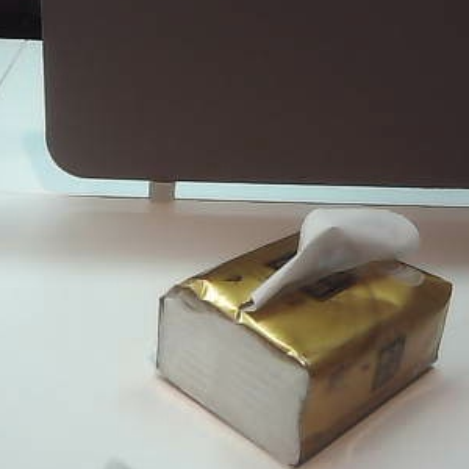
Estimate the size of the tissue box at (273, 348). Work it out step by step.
True size: about 13.6 cm
Edges: (199, 404), (391, 261)
Apparent size = sqrt((391 - 199)^2 + (404 - 261)^2) = 239 px
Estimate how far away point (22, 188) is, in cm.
64.5
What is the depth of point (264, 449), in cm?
35.0
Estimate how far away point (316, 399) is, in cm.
32.7
